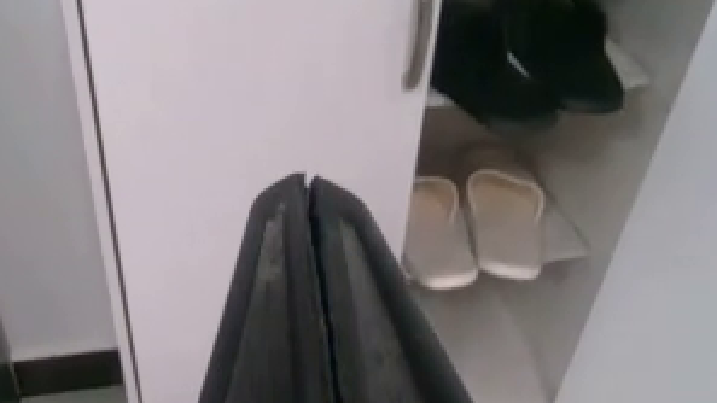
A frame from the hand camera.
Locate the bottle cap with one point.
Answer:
not found
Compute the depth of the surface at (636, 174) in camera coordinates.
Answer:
67.6 cm
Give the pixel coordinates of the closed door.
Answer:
(247, 153)
